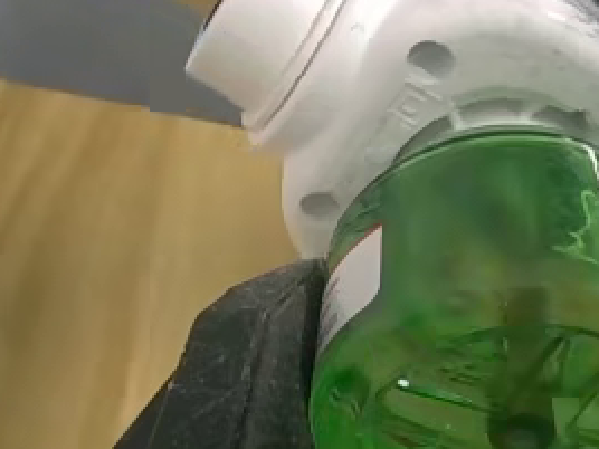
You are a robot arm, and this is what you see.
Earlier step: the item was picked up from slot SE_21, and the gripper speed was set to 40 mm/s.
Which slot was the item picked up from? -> SE_21
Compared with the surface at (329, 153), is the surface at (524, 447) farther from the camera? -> no
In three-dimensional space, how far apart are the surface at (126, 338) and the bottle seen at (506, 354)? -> 326mm
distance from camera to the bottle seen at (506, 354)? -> 82mm
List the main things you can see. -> green container, white plastic part, black gripper finger, wooden surface
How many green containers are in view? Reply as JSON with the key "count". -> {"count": 1}
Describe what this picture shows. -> A close-up of a see-through green container joined to a white plastic part, with a black gripper finger beside it and a light wooden surface behind.
